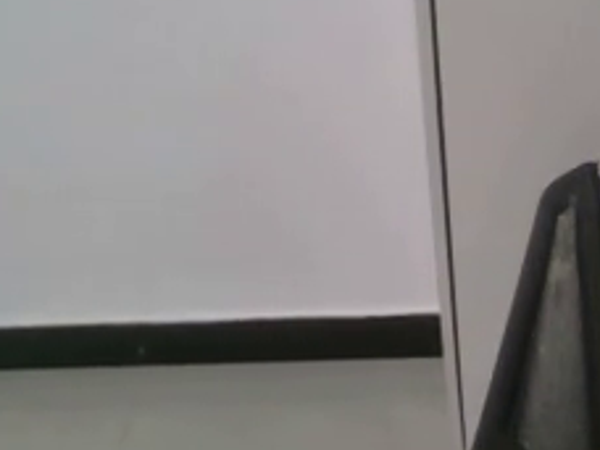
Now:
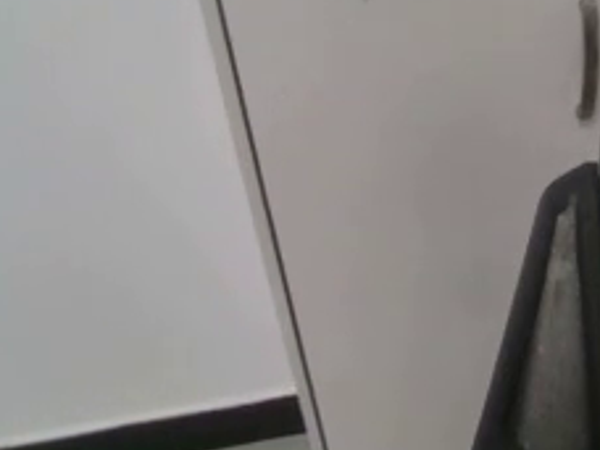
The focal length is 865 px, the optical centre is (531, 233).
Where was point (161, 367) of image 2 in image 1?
[301, 264]
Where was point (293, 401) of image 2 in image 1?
[435, 318]
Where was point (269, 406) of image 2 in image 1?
[411, 321]
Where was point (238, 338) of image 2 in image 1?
[391, 245]
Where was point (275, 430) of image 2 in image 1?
[402, 350]
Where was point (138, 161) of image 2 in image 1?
[307, 39]
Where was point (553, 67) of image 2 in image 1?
out of view
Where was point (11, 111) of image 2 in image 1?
out of view
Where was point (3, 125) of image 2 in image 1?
out of view
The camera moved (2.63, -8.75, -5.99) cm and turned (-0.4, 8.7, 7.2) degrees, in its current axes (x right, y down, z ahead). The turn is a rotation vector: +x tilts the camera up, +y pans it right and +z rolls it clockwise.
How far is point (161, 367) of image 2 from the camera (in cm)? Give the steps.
In image 1: (301, 264)
Lens distortion: small
Corrected for the turn = (301, 264) rotated by (0.4, -8.7, -7.2) degrees = (160, 298)
Parallax in y = 298 - 367 = -69 px
Pixels from centre = 298 - 233 = 65 px
Depth = (focal length * move down - pixels from centre * move ahead) / parallax = (865 * (-8.75) - 65 * (-5.99)) / (-69) = (-7568.75 - (-389.35)) / (-69) = -7179.4 / (-69) = 104.0 cm
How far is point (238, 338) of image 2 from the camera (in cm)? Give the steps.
In image 1: (391, 245)
Lens distortion: small
Corrected for the turn = (391, 245) rotated by (0.4, -8.7, -7.2) degrees = (254, 266)
Parallax in y = 266 - 338 = -72 px
Pixels from centre = 266 - 233 = 33 px
Depth = (focal length * move down - pixels from centre * move ahead) / parallax = (865 * (-8.75) - 33 * (-5.99)) / (-72) = (-7568.75 - (-197.67)) / (-72) = -7371.08 / (-72) = 102.4 cm
